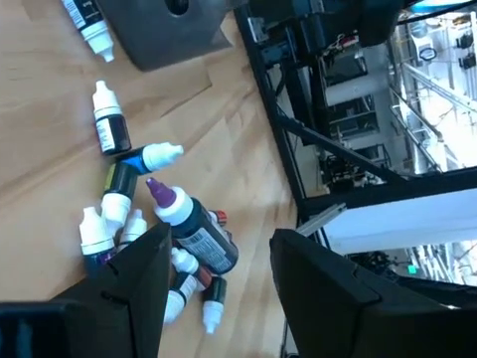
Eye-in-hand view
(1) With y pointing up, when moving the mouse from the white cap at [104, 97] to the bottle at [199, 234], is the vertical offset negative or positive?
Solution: negative
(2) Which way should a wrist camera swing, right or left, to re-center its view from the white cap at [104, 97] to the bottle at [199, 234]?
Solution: right
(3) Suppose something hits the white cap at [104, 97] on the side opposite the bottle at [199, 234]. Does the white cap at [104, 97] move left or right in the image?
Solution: right
